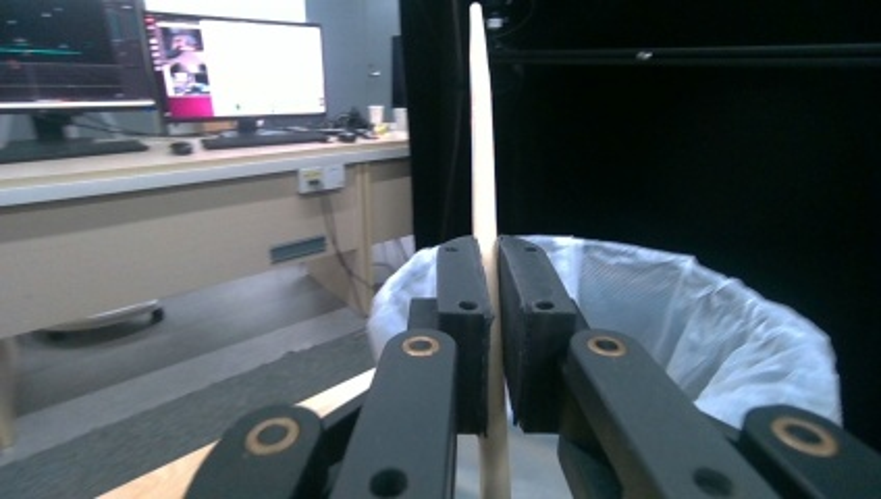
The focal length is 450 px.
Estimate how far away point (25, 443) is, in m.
1.240
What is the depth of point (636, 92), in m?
1.169
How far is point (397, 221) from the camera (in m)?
1.909
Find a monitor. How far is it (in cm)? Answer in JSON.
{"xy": [237, 67], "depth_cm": 165.4}
